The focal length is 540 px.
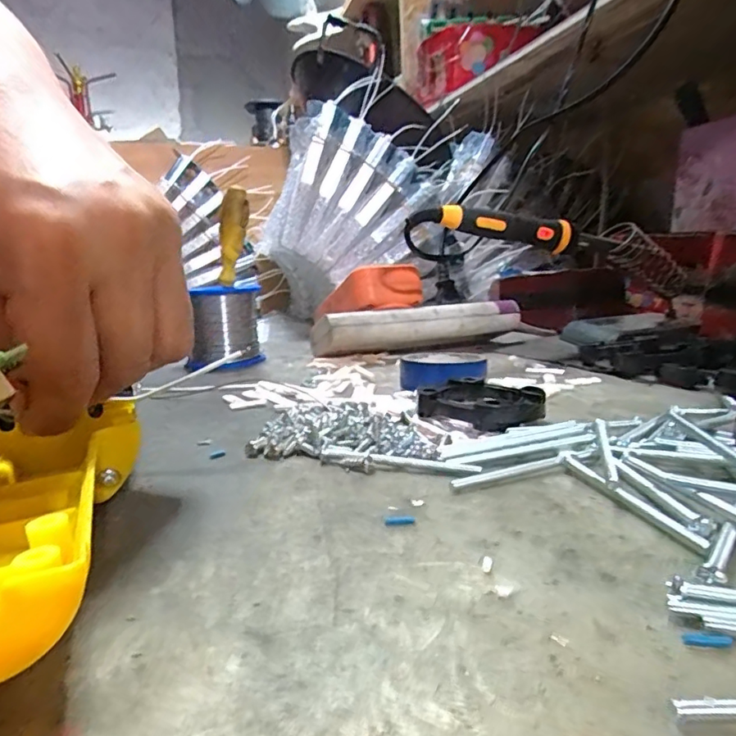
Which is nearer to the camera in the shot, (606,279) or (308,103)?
(606,279)

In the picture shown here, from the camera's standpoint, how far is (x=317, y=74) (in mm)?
702

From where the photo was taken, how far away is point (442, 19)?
80.5 cm

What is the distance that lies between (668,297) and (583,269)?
0.252ft

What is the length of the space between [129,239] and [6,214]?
1.20 inches

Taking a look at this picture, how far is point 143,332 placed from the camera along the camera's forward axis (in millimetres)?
179

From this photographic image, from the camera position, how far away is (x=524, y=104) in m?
0.78

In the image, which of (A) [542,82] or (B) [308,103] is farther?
(A) [542,82]

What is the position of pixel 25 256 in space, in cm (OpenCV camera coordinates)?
(-8.9, -2.9, 14.2)

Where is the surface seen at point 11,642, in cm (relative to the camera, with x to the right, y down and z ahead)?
(-5.2, 4.0, 7.9)

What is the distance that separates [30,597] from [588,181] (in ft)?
2.68

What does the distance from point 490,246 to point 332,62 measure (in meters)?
0.30

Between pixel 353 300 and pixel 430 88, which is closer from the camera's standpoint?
pixel 353 300

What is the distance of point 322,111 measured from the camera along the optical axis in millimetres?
572

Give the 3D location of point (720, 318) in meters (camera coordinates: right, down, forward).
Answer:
(0.272, -0.038, 0.419)

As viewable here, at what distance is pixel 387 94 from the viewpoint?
0.65 meters

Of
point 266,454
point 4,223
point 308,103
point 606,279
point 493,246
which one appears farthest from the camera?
point 493,246

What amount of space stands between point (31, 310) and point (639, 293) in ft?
1.67

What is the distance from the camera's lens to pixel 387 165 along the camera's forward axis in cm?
58.6

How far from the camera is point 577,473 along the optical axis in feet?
0.62

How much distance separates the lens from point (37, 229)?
142 mm

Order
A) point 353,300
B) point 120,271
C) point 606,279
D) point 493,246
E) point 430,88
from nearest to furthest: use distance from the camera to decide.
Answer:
1. point 120,271
2. point 353,300
3. point 606,279
4. point 493,246
5. point 430,88

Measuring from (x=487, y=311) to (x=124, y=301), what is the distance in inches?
13.53
